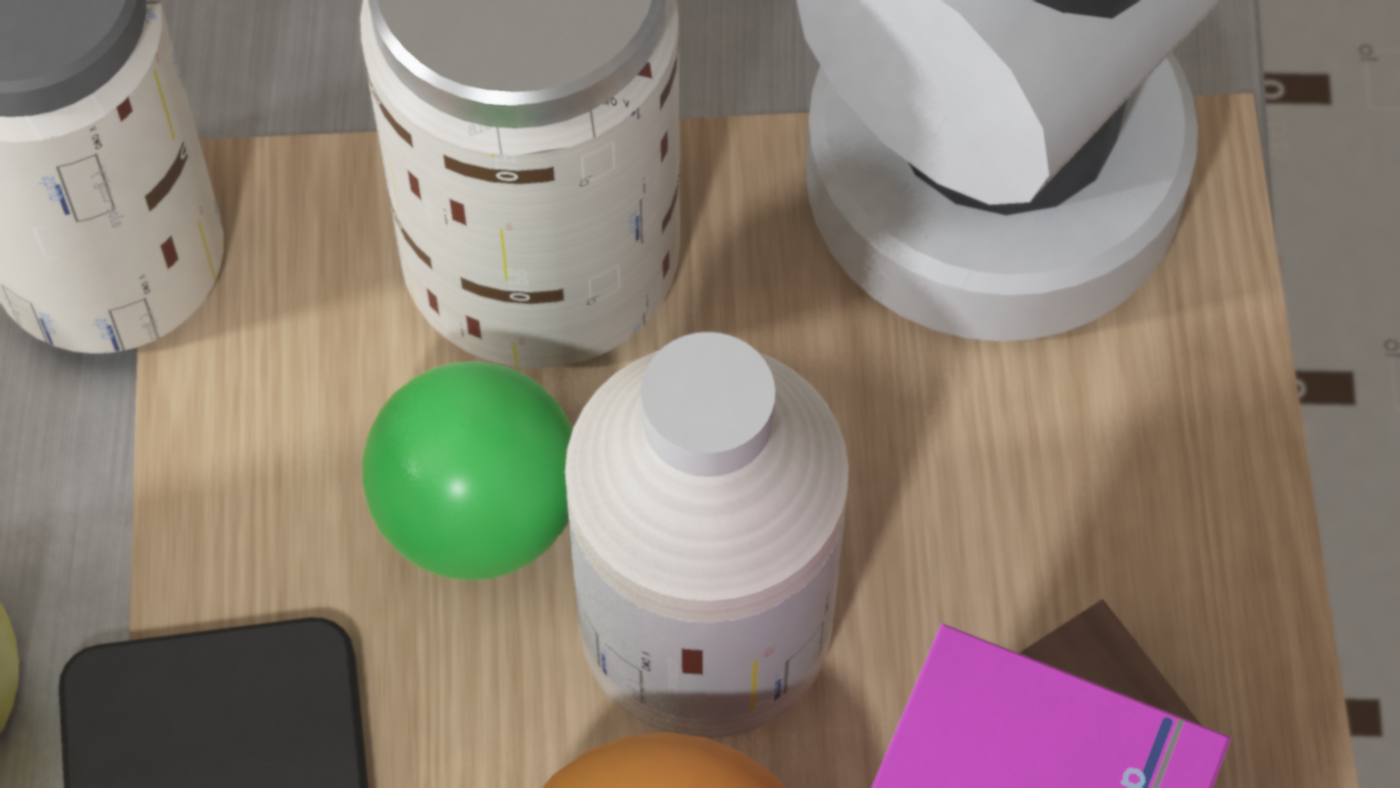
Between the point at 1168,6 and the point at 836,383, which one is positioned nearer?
the point at 1168,6

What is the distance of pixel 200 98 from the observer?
0.89m

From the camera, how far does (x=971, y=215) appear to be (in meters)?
0.83

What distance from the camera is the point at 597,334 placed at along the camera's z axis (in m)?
0.84

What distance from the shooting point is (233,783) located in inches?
31.16

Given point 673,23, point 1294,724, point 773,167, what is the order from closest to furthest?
point 673,23, point 1294,724, point 773,167

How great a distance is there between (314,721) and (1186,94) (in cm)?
29.0

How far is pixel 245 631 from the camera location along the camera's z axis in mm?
809

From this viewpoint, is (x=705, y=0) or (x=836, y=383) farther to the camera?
(x=705, y=0)

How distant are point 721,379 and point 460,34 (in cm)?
10.8

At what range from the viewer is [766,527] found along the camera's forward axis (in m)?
0.72

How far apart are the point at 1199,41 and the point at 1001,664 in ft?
1.04

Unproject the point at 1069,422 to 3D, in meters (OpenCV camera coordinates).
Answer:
(0.100, 0.008, 0.846)

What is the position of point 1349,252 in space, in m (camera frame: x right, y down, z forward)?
(0.397, -0.086, 1.905)

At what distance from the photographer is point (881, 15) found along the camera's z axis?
758 millimetres

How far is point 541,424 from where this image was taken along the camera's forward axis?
790 mm

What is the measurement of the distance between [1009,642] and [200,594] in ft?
0.70
